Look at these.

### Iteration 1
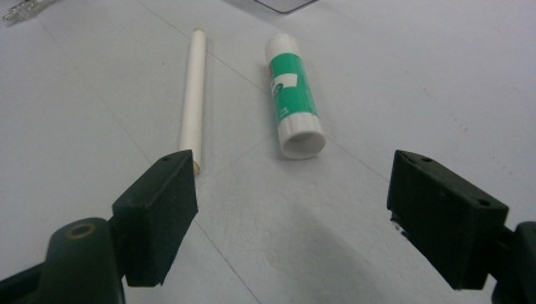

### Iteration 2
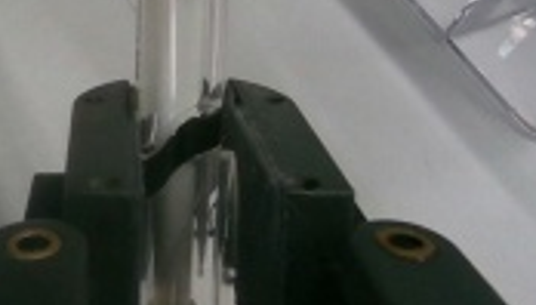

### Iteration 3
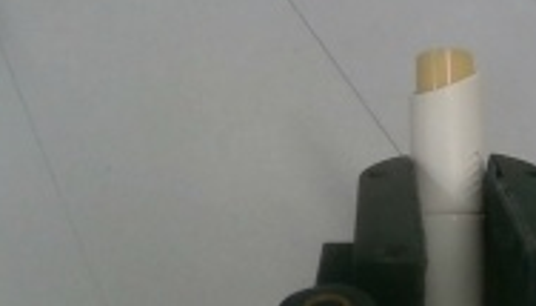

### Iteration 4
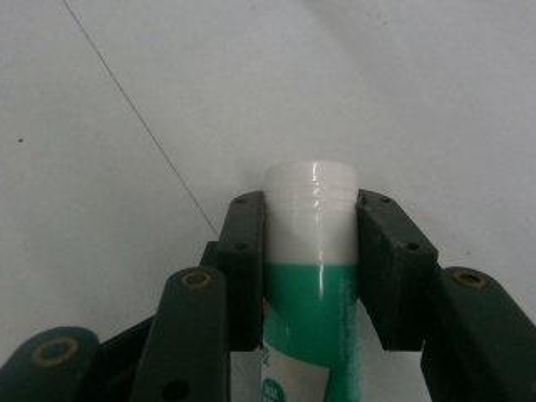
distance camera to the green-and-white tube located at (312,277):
0.07m.
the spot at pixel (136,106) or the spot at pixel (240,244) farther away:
The spot at pixel (136,106).
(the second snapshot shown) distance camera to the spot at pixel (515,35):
0.21m.
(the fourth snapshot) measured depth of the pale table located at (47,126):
0.12m.
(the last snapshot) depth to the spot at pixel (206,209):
0.11m.
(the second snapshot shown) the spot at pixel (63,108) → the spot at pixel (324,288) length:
0.11m.
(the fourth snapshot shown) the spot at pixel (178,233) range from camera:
0.11m.
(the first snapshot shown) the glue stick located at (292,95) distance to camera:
0.16m.
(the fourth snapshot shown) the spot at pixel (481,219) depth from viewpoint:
0.11m.
